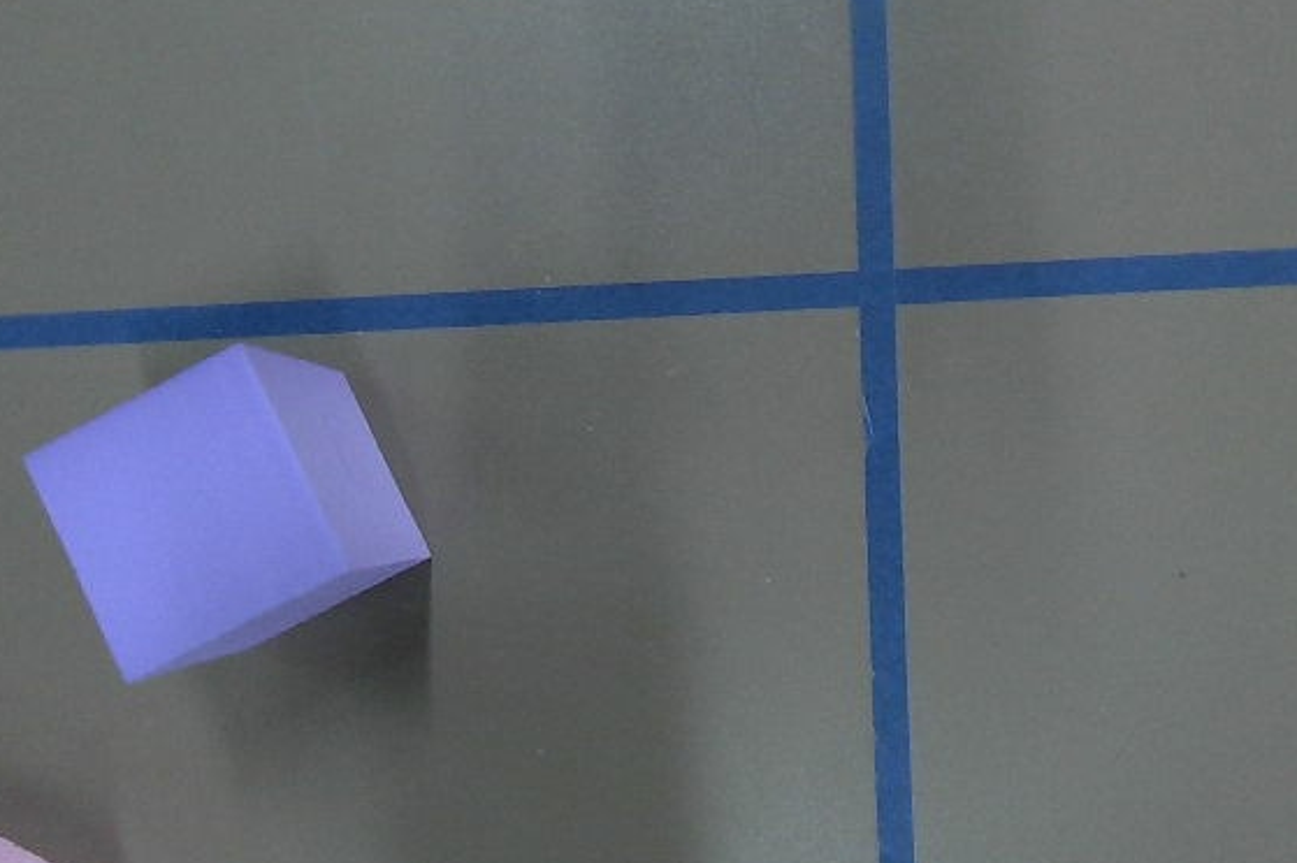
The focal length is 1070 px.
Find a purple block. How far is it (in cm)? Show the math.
Location: (223, 509)
Edges: (77, 579), (371, 431)
Size in pixels = sqrt((371 - 77)**2 + (579 - 431)**2) = 329 px
Physical size ~ 8.4 cm
Depth = focal length * physical size / size in pixels = 1070 * 8.4 / 329 = 27.3 cm
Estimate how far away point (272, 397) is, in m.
0.26
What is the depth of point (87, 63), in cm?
31.8
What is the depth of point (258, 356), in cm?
26.2
